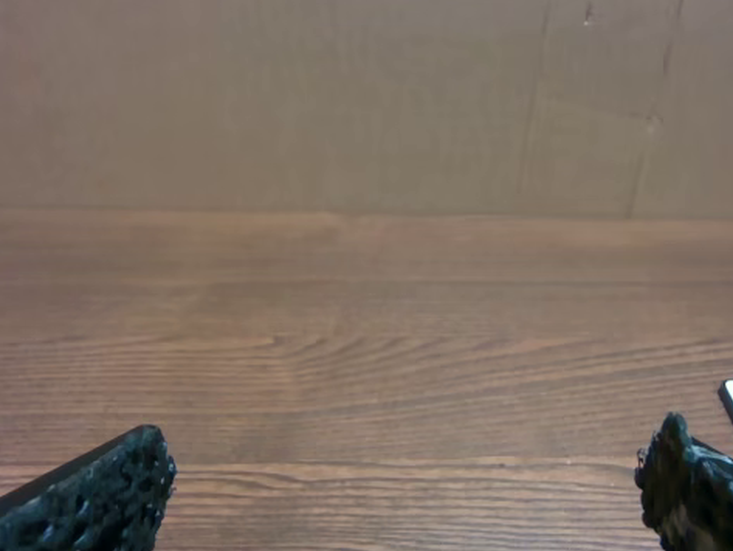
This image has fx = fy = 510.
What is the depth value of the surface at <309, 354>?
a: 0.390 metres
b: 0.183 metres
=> a: 0.390 metres
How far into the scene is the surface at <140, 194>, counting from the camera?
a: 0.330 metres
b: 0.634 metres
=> b: 0.634 metres
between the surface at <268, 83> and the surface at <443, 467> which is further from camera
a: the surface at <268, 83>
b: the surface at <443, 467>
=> a: the surface at <268, 83>
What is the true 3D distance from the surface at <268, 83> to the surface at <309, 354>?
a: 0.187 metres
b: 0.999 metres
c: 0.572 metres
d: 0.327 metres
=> d: 0.327 metres
